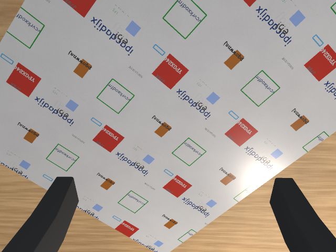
| sensor-to-point at (x=227, y=170) distance (mm) | 227 |
| the point at (x=277, y=6) depth (from camera) (mm) | 167 |
| depth of the point at (x=138, y=179) (mm) | 232 |
| Distance (the point at (x=227, y=170), the point at (x=277, y=6)) (mm) | 121 |
